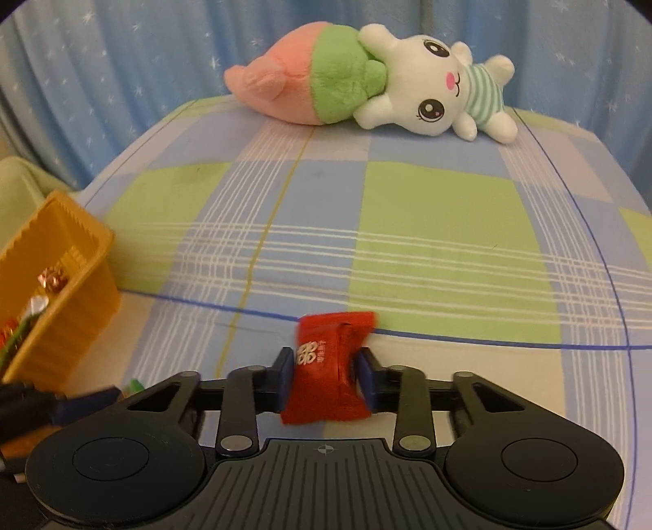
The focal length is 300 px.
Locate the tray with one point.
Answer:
(61, 261)

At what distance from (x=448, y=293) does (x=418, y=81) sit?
0.221m

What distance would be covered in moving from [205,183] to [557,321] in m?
0.343

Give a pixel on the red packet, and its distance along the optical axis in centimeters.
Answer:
[330, 367], 13.0 centimeters

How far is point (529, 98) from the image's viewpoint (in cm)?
38.0

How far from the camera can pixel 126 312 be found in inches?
8.31

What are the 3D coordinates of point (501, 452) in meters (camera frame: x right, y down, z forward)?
(0.037, 0.036, 0.049)

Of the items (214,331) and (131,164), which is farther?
(131,164)

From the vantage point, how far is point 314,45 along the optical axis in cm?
24.6

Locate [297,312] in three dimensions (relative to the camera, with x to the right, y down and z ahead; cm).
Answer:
(-1.8, 1.9, 19.5)

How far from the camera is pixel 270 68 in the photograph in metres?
0.244

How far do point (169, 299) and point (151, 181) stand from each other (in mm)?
201

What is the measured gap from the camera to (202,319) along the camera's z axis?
20.0cm

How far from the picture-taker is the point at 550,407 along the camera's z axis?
0.134m

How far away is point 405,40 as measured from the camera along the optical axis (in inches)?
9.49

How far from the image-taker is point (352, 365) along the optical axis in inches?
5.32

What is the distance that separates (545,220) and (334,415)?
0.242 metres

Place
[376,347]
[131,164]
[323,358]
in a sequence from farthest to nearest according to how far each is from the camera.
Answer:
[131,164]
[376,347]
[323,358]

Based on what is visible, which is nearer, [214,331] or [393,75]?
[214,331]
